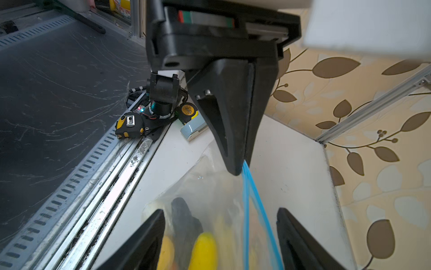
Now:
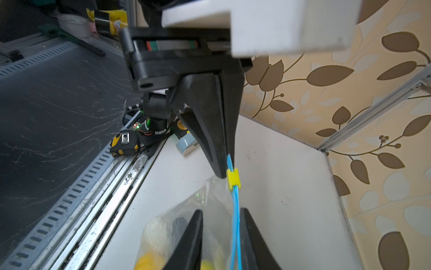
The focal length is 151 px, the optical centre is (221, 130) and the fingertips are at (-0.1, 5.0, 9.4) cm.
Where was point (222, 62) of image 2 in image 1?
[258, 49]
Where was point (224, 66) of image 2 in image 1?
[260, 53]
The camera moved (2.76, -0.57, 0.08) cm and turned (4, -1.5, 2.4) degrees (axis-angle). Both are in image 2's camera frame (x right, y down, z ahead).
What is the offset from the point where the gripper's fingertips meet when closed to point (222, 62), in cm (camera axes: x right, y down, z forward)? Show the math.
In image 1: (258, 49)
Lens distortion: small
Corrected for the turn = (258, 49) rotated by (-4, 1.5, -2.4) degrees = (258, 60)
Parallax in x = 258 - 222 = 36 px
Pixels from centre = 258 - 221 = 37 px
Depth = (focal length · move right - pixels from centre · move ahead) / parallax = (151 · 2.76 - 37 · 0.08) / 36 = (416.76 - 2.96) / 36 = 413.8 / 36 = 11.5 cm
Right of the camera ≈ 0.1 cm
Down from the camera ≈ -4.9 cm
Offset = (right, down, depth) - fingertips = (0.1, -4.9, 11.5) - (-0.1, 5.0, 9.4) = (0.2, -9.9, 2.1) cm
Is that point where the fingertips would close? no
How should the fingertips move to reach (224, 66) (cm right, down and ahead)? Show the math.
In image 1: (260, 53)
Lens distortion: small
Corrected for the turn = (260, 53) rotated by (-4, 1.5, -2.4) degrees = (260, 64)
Parallax in x = 260 - 224 = 36 px
Pixels from centre = 260 - 221 = 39 px
Depth = (focal length · move right - pixels from centre · move ahead) / parallax = (151 · 2.76 - 39 · 0.08) / 36 = (416.76 - 3.12) / 36 = 413.64 / 36 = 11.5 cm
Right of the camera ≈ 0.3 cm
Down from the camera ≈ -4.6 cm
Offset = (right, down, depth) - fingertips = (0.3, -4.6, 11.5) - (-0.1, 5.0, 9.4) = (0.4, -9.6, 2.1) cm
Is that point where the fingertips would close? no
